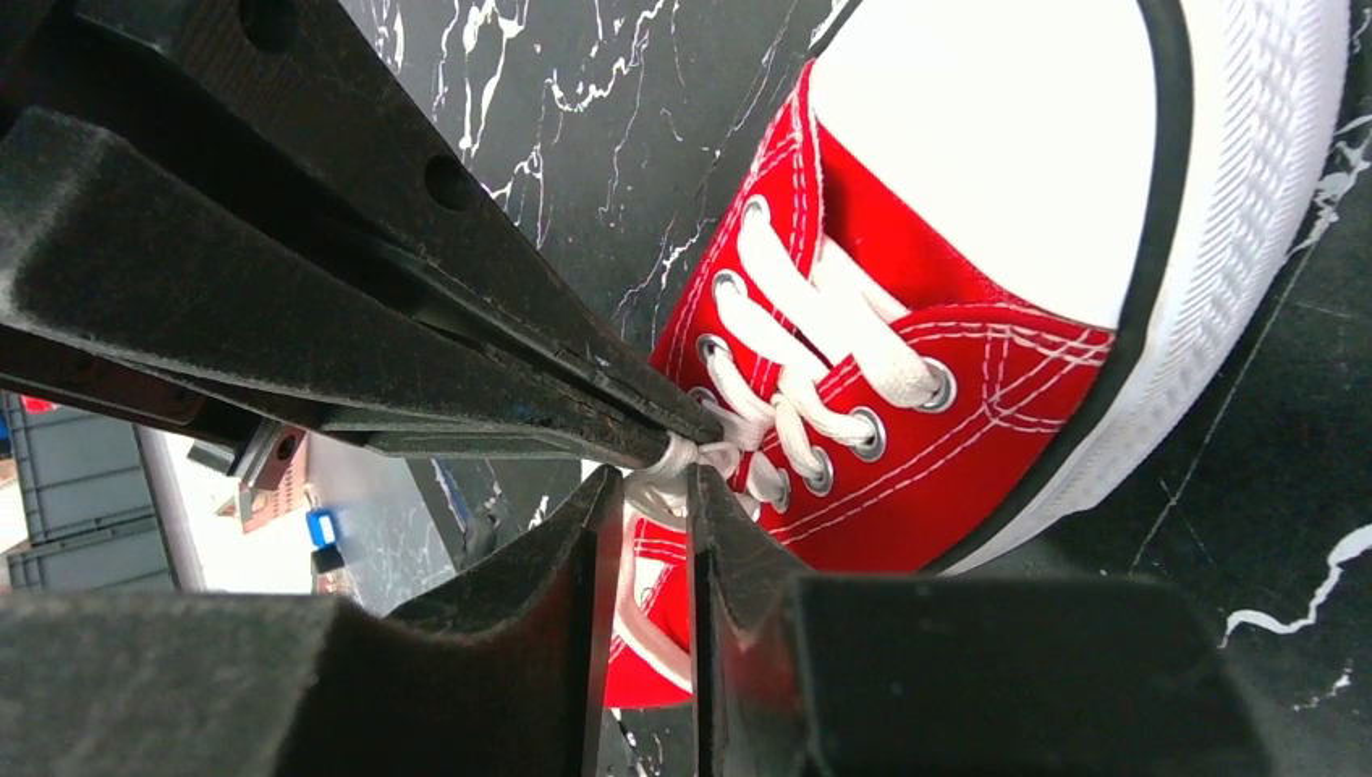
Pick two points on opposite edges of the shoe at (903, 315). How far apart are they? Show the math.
Actual size: about 8.6 cm
Edges: (722, 222), (1154, 445)
Size in pixels = sqrt((1154 - 722)^2 + (445 - 222)^2) = 486 px
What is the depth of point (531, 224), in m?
0.29
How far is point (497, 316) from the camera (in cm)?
12.0
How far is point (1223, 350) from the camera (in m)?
0.10
